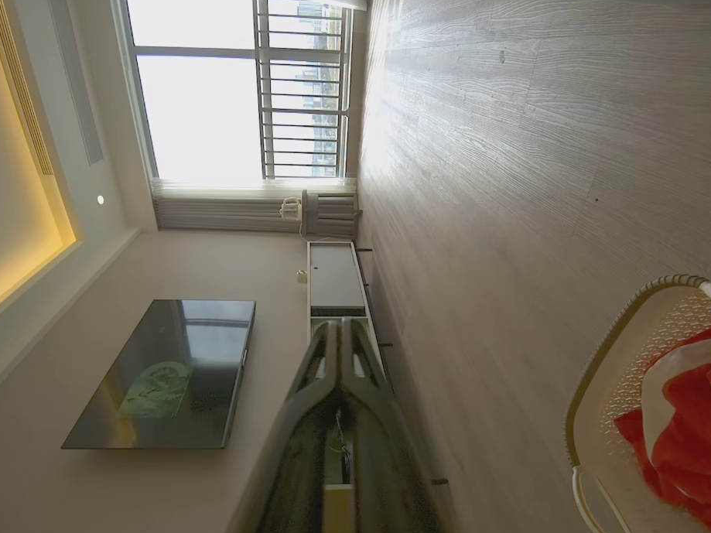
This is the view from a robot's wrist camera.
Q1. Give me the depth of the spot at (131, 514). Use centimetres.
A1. 149.0

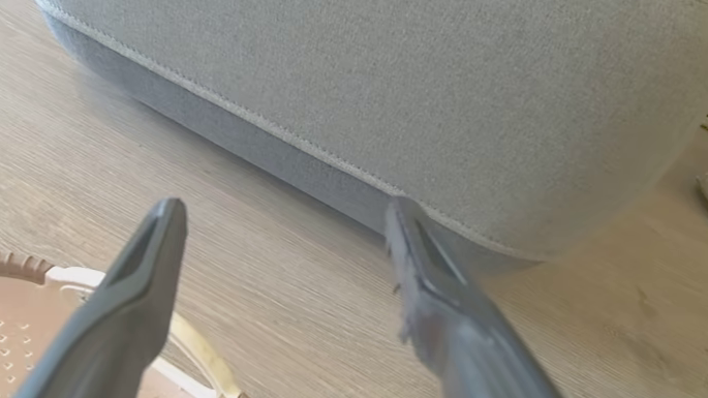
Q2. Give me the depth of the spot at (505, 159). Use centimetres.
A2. 37.6

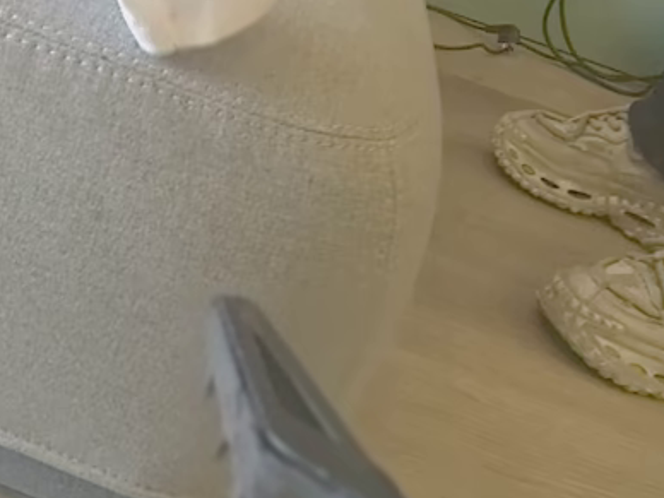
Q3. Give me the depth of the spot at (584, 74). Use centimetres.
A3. 168.3

